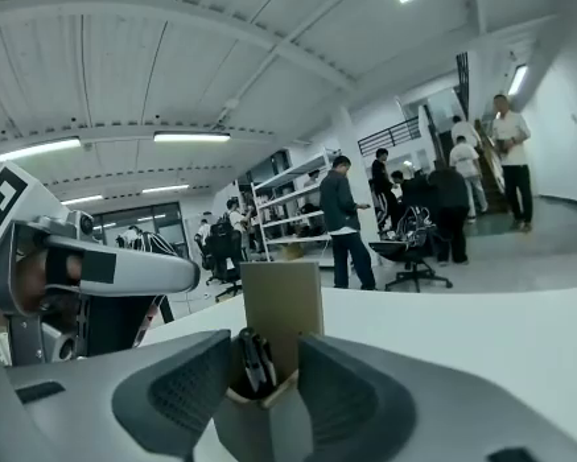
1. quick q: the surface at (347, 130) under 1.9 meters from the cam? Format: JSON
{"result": false}
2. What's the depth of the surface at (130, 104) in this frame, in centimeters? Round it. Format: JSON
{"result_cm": 183}
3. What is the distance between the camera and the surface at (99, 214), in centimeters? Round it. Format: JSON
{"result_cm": 404}
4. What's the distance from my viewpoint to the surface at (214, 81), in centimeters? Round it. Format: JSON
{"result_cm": 205}
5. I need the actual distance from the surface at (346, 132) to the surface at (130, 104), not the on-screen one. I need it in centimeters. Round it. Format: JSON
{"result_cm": 311}
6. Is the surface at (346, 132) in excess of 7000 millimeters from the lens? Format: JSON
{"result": false}
